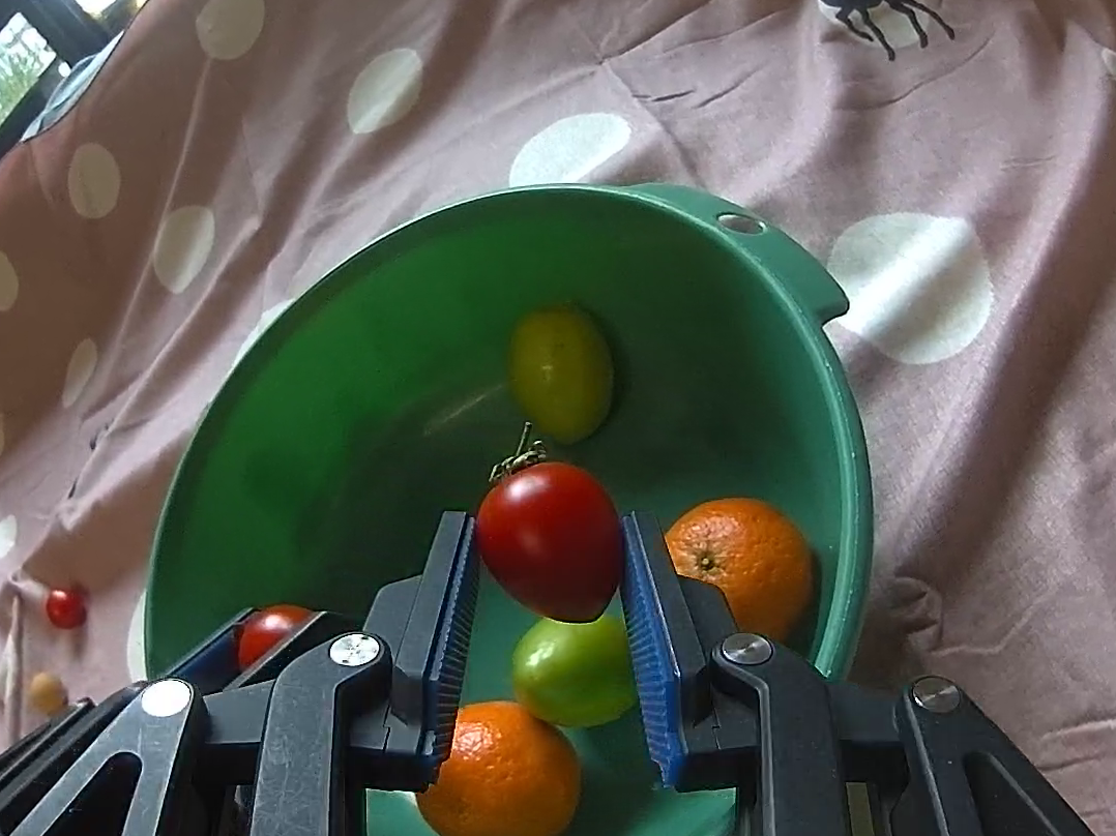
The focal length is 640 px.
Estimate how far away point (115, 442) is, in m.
0.350
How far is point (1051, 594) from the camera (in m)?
0.128
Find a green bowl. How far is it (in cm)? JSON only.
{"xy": [366, 415], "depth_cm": 23.7}
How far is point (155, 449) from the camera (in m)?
0.302
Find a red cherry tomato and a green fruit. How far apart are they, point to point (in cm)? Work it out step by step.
Red cherry tomato: at (551, 536), depth ≈ 10.7 cm
Green fruit: at (556, 354), depth ≈ 20.5 cm
Difference in the image plane ≈ 3.3 cm
Depth difference = 20.5 - 10.7 = 9.8 cm
Distance = sqrt(difference in the image plane^2 + depth difference^2) = sqrt(3.3^2 + 9.8^2) = 10.3 cm
